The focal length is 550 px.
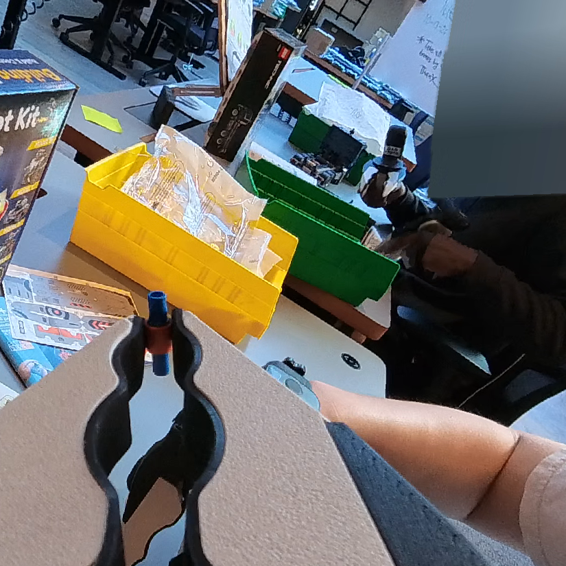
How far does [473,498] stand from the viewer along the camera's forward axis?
0.505m

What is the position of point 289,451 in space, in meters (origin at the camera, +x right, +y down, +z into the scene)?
(0.001, 0.028, 0.088)

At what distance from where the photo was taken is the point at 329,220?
115.3 centimetres

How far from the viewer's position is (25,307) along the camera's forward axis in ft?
1.790

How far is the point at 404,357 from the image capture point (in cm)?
143.6

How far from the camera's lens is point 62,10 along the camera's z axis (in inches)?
198.47

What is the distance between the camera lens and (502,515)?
50.0 cm

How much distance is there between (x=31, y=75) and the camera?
1.422 feet

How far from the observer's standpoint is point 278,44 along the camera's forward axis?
1.261 metres

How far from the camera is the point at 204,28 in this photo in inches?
199.67
